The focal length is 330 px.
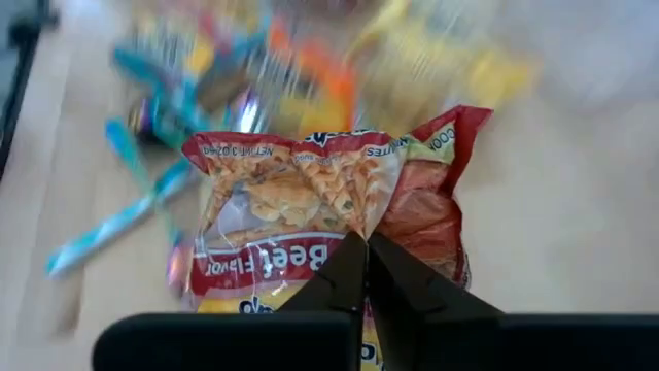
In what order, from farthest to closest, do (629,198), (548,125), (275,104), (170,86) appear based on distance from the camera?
(170,86) > (548,125) > (629,198) > (275,104)

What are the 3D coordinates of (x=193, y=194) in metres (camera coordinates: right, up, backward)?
(-0.112, -0.006, -0.268)

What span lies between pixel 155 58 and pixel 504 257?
12.93 inches

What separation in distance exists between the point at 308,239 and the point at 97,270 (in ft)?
0.72

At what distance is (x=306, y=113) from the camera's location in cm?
19.1

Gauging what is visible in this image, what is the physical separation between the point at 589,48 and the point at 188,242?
1.222 feet

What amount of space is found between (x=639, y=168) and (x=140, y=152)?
0.39 m

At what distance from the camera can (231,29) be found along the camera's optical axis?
297 millimetres

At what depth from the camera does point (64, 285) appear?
0.808ft

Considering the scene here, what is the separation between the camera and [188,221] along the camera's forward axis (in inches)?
10.18

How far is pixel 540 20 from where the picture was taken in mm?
311

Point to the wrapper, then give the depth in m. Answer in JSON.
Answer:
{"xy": [330, 215], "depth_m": 0.116}

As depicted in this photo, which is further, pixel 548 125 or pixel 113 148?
pixel 113 148

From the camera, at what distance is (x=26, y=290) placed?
24.8 centimetres

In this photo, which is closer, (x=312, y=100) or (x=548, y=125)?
(x=312, y=100)

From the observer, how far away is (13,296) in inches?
9.72

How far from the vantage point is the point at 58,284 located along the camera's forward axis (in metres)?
0.25

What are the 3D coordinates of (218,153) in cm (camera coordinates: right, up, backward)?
(-4.3, 1.3, -12.8)
